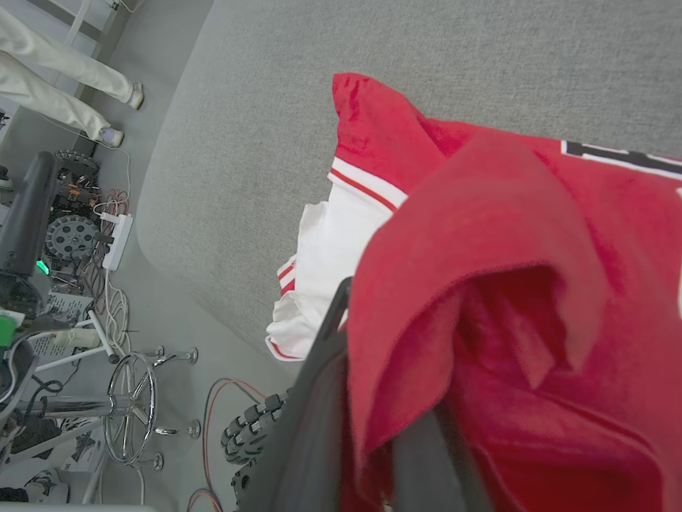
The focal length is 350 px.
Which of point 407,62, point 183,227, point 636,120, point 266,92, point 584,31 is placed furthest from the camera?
point 183,227

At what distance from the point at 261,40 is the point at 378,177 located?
26.4cm

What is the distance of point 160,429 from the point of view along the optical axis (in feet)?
3.688

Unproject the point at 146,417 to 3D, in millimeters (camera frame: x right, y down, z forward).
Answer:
(-648, 538, 1172)

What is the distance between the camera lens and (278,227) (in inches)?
11.60

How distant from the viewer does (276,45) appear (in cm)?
34.9

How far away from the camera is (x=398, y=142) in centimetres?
19.8

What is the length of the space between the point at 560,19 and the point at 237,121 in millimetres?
292

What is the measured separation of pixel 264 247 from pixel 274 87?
15.7 cm

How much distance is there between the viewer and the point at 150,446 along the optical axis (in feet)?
3.768

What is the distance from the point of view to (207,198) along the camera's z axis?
376mm

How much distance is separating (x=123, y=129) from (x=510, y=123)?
2.385m

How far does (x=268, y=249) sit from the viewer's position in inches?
11.79

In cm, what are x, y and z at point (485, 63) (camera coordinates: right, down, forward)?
(8.5, -11.4, 20.0)

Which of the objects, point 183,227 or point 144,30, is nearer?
point 183,227

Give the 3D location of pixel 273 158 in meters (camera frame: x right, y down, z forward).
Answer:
(-0.060, -0.086, 0.312)

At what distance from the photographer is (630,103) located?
151mm

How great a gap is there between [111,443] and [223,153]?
4.357ft

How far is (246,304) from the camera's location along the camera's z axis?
31.5 cm

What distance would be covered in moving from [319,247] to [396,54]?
0.148 meters

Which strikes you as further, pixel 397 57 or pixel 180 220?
pixel 180 220

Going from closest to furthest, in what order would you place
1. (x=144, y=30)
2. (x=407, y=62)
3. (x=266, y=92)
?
(x=407, y=62) < (x=266, y=92) < (x=144, y=30)

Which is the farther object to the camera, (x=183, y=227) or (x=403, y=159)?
(x=183, y=227)
